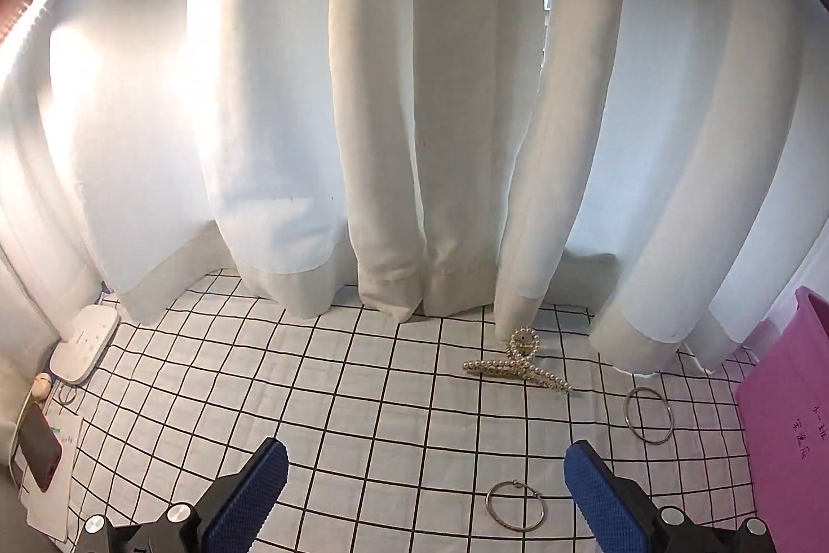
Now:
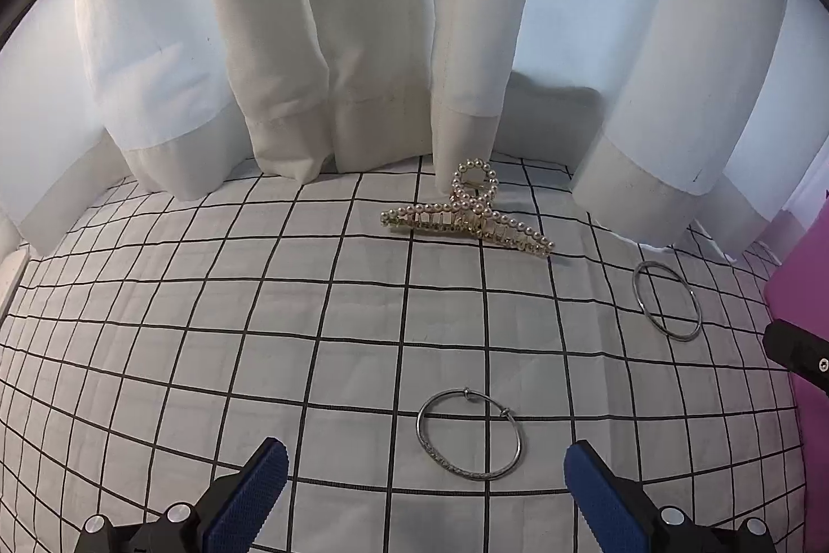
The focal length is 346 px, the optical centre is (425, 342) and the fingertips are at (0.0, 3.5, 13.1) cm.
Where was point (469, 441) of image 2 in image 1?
[514, 510]
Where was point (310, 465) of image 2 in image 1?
[421, 523]
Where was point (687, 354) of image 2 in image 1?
[658, 453]
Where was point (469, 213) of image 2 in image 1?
[520, 367]
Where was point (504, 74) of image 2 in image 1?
[552, 270]
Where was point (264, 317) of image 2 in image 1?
[386, 429]
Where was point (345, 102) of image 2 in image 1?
[438, 274]
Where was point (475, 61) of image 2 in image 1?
[534, 258]
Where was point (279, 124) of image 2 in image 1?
[390, 284]
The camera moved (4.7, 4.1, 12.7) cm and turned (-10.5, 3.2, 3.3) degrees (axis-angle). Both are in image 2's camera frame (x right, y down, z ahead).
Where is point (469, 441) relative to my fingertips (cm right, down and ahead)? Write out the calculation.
In image 1: (514, 510)
Lens distortion: too large to triangulate
Estimated depth ~ 16.8 cm
Right of the camera ~ 2.2 cm
Down from the camera ~ 5.0 cm
From the fingertips = (right, down, depth) - fingertips = (2.2, 5.0, 16.8) - (0.0, 3.5, 13.1) = (2.2, 1.5, 3.7) cm
Between the fingers? no
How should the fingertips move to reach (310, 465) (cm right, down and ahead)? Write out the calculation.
In image 1: (421, 523)
Lens distortion: too large to triangulate
Estimated depth ~ 15.6 cm
Right of the camera ~ -5.6 cm
Down from the camera ~ 6.1 cm
From the fingertips = (right, down, depth) - fingertips = (-5.6, 6.1, 15.6) - (0.0, 3.5, 13.1) = (-5.6, 2.6, 2.5) cm
Between the fingers? no
